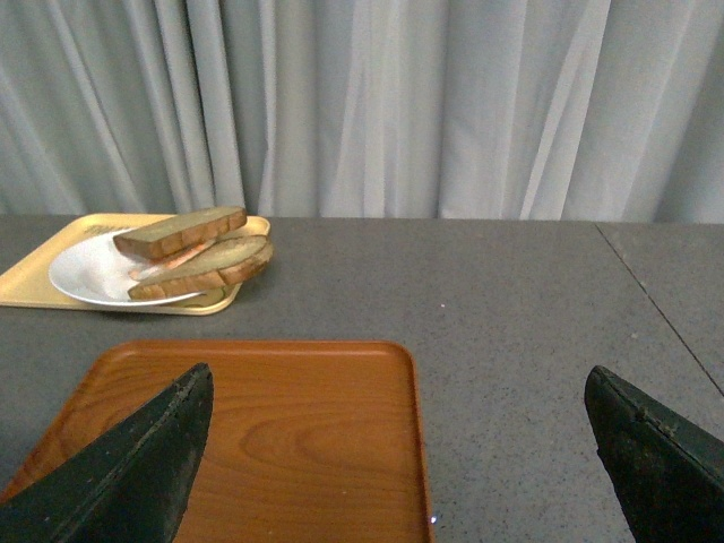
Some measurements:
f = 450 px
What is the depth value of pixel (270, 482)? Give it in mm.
Depth: 332 mm.
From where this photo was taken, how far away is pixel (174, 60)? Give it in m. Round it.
About 0.58 m from the camera.
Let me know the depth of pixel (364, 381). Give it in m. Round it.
The camera is 0.42 m from pixel (364, 381).
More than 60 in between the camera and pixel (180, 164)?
No.
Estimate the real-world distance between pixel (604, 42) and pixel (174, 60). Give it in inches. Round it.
Close to 21 in.
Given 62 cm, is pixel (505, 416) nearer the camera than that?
Yes.
